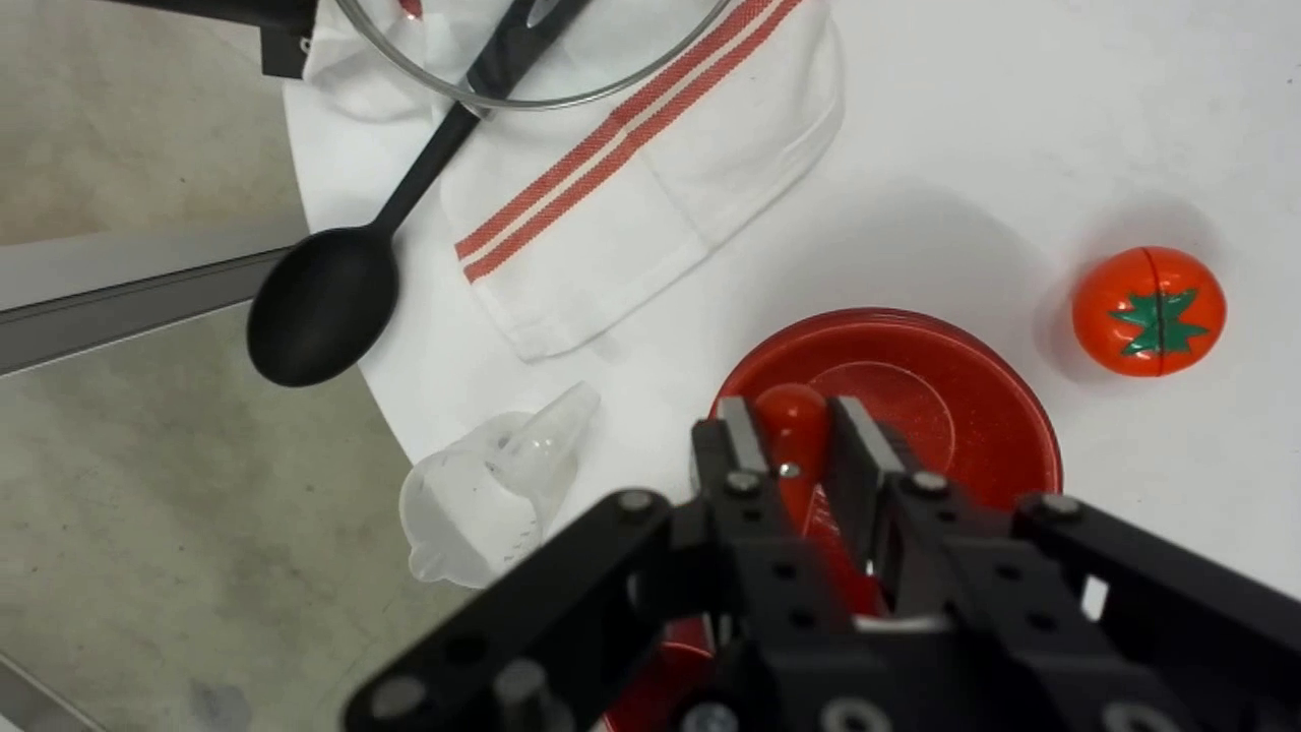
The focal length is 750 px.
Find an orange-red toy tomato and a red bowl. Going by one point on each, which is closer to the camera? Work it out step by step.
Orange-red toy tomato: pixel (1150, 315), depth ≈ 33.0 cm
Red bowl: pixel (1002, 447), depth ≈ 36.4 cm
Depths: 33.0 < 36.4
Closer to the camera: orange-red toy tomato
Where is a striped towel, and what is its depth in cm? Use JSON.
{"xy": [610, 233], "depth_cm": 42.8}
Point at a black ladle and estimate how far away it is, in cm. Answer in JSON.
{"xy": [325, 305], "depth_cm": 45.6}
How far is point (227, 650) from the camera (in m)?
2.06
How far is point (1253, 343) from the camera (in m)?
0.36
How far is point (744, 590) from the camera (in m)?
0.10
